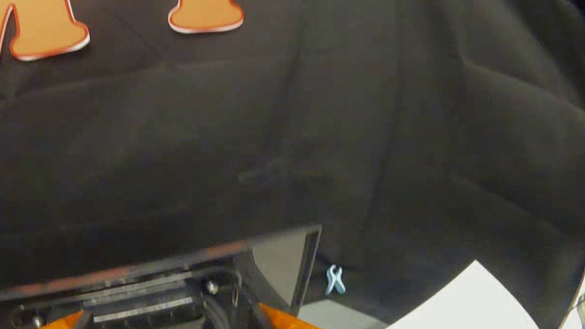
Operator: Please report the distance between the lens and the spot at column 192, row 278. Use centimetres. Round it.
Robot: It's roughly 23 centimetres from the lens.
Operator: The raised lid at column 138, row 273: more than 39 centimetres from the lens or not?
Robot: no
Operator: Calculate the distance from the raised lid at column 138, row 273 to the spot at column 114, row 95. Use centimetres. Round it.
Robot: About 48 centimetres apart.
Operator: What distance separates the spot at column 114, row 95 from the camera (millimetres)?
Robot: 543 millimetres, roughly.
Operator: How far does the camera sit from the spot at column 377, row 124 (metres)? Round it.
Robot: That's 0.89 metres.
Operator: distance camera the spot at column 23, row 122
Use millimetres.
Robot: Approximately 462 millimetres.
